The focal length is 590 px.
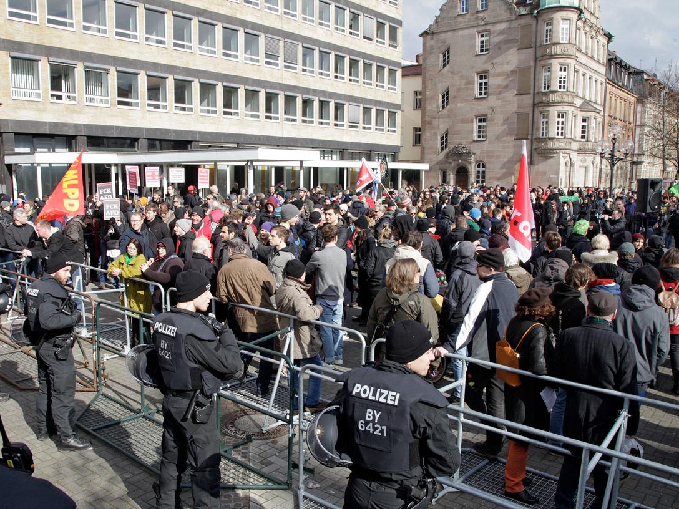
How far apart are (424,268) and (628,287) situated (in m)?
2.30

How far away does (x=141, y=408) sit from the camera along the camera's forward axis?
21.7 ft

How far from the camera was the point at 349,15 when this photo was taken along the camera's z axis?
4210cm

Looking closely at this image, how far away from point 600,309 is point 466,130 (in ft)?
171

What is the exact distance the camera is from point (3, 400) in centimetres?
697

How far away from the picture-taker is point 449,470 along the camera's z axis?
312 cm

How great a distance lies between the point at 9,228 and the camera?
35.2ft

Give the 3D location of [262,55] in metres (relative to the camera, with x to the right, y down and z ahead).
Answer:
(-4.72, -12.19, 36.02)

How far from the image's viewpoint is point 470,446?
597 centimetres

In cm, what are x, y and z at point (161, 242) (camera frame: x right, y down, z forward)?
(-254, -16, 832)

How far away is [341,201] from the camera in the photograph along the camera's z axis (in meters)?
17.7

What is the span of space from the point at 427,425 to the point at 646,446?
438cm

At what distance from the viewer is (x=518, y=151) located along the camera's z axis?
51.8 m

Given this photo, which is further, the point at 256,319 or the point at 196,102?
the point at 196,102

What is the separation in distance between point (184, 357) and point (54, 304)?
2069 mm

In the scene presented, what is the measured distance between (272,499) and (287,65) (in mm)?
35686

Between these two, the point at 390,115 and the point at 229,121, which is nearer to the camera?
the point at 229,121

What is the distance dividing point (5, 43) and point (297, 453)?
25976mm

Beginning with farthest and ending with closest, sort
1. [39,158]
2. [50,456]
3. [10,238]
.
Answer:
[39,158], [10,238], [50,456]

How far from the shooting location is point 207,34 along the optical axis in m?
33.0

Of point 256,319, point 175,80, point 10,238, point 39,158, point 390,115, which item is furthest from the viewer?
point 390,115

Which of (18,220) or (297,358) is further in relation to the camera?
(18,220)

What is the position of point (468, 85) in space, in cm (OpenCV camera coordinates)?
(1172, -1532, 5428)
